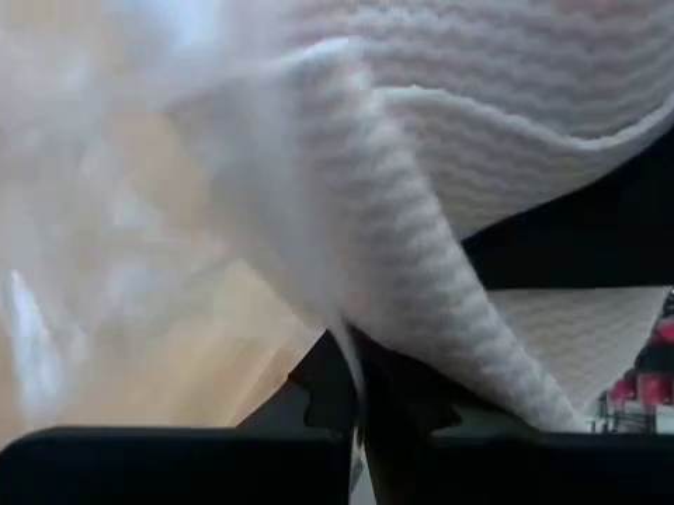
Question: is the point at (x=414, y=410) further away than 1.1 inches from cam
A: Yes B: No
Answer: A

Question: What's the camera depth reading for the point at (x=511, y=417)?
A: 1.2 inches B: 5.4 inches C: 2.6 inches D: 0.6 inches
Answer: C

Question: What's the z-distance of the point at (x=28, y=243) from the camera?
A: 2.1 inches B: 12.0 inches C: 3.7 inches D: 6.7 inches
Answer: D

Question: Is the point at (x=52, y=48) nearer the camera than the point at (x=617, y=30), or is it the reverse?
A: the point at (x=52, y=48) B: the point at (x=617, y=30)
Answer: B

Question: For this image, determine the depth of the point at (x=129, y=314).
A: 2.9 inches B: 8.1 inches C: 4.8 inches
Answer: B

